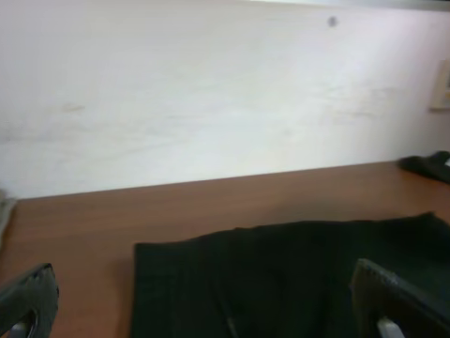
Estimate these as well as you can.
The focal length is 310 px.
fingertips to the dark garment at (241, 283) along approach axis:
8.4 inches.
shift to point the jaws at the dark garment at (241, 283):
Right 1.8 inches, then down 8.9 inches.
